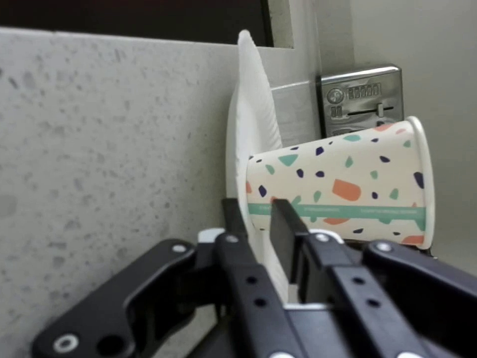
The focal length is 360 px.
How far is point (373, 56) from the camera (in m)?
1.111
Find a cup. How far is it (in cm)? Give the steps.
Location: (338, 184)
Edges: (246, 180), (433, 183)
Size in pixels = √((433 − 246)² + (183 − 180)²) = 187 px
Actual size ≈ 9.6 cm
Distance from the camera = focal length × actual size ÷ size in pixels = 360 × 9.6 ÷ 187 = 18.5 cm
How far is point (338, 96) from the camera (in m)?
0.910
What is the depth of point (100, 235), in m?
0.116
